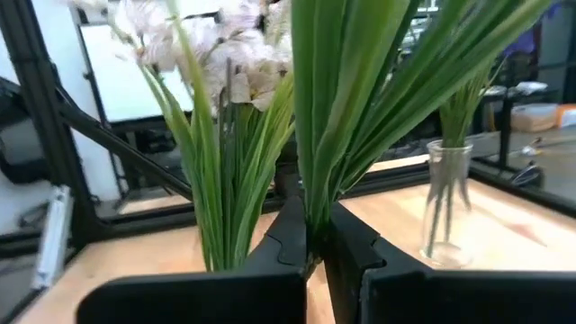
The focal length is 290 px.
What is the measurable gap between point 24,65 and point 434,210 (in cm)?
59.0

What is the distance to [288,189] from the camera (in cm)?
52.9

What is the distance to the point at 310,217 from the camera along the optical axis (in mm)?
87

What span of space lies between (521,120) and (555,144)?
0.948 m

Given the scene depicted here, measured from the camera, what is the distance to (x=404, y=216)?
18.26 inches

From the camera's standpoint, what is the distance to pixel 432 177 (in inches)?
13.55

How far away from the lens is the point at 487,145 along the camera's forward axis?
325.1 centimetres

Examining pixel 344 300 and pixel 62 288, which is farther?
pixel 62 288

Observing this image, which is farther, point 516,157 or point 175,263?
point 516,157

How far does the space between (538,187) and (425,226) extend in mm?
274

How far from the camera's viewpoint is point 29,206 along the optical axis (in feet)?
8.874

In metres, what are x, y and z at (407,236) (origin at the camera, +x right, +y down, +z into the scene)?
(0.161, 0.103, 0.410)

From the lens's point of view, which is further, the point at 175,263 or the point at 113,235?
the point at 113,235

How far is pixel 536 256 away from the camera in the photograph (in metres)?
0.337

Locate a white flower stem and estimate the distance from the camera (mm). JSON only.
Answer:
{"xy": [310, 193], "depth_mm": 92}

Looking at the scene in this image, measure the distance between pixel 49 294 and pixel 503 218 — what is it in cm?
62.8

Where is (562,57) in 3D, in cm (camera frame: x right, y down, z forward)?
(359.0, -141.4, 386.1)

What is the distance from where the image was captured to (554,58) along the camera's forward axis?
385.2 centimetres
